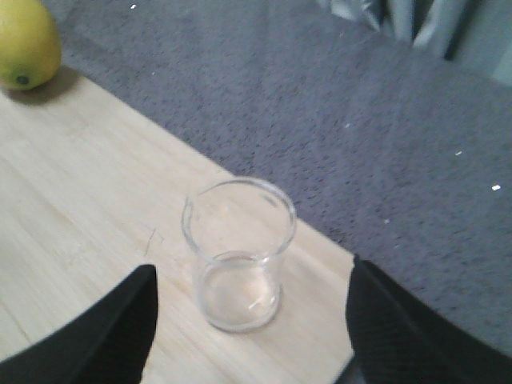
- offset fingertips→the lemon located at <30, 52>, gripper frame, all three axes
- 17.0 cm left, 5.9 cm up, 22.0 cm forward
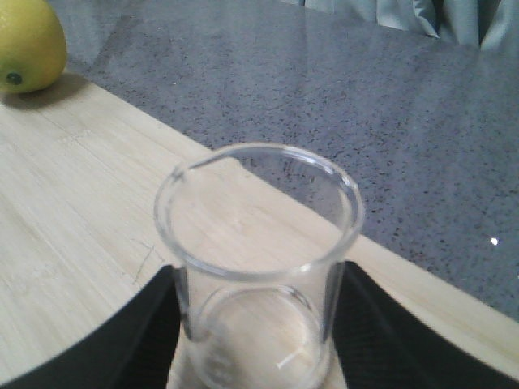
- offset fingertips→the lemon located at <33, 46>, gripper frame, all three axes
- 14.6 cm left, 6.4 cm up, 17.7 cm forward
